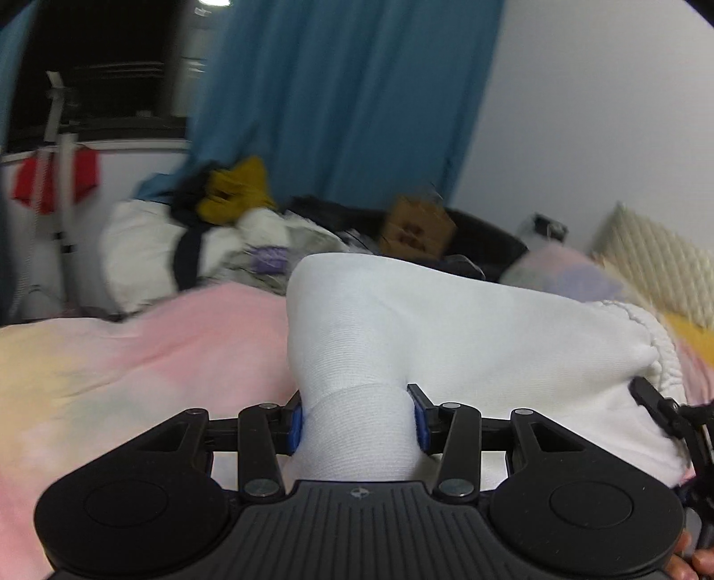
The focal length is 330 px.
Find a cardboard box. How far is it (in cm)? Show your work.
Position in the image: (417, 227)
Edges: (384, 223), (452, 237)
Apparent span = sqrt((452 - 384)**2 + (237 - 223)**2) = 69 px
Actual span ~ 30.8 cm
Distance = focal length * actual span / apparent span = 330 * 30.8 / 69 = 147.3 cm
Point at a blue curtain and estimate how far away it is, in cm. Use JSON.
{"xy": [339, 98], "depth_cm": 130.2}
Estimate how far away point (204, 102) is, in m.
0.976
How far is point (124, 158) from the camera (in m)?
1.061
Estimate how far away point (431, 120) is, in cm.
149.2
